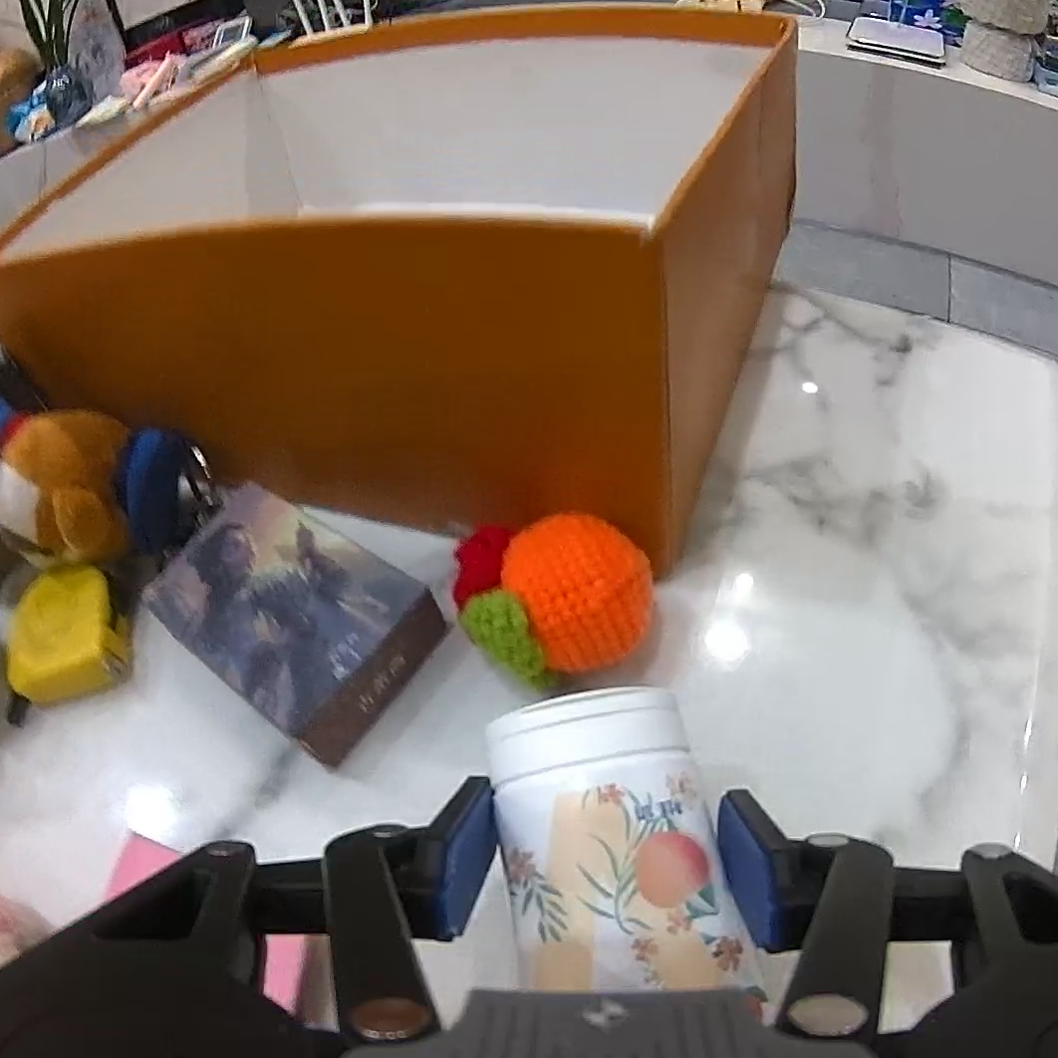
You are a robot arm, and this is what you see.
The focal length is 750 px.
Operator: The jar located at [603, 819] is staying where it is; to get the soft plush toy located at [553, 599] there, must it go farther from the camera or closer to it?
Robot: Closer.
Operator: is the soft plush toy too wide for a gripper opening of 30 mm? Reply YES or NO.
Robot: YES.
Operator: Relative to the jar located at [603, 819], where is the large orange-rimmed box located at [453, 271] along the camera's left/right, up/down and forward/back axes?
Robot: 30 mm to the left, 103 mm up, 18 mm forward.
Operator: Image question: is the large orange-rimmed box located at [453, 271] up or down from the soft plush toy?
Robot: Up.
